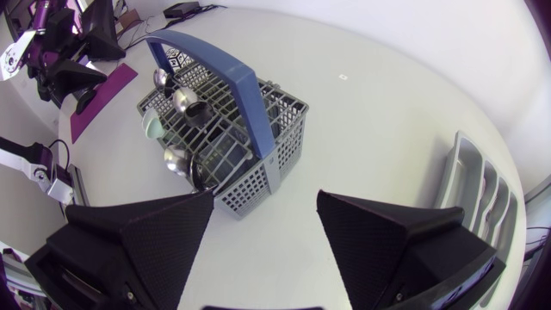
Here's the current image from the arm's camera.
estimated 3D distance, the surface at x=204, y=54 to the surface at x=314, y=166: 23.5 centimeters
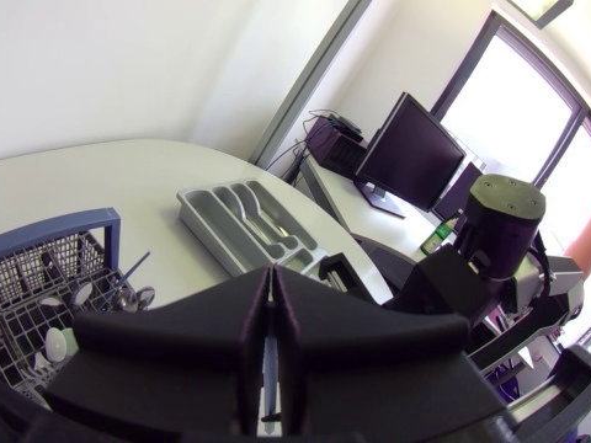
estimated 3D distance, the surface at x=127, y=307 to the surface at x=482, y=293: 29.9 centimeters
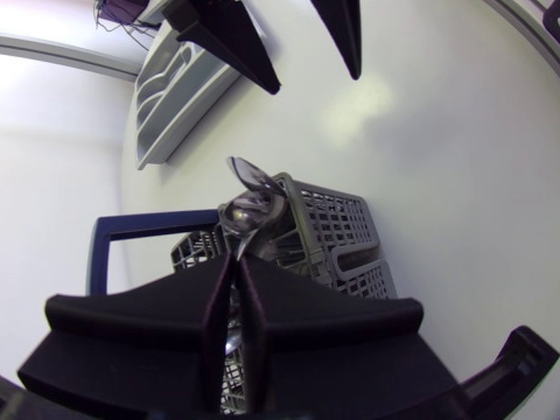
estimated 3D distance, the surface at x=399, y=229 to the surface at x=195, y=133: 36.8 centimeters
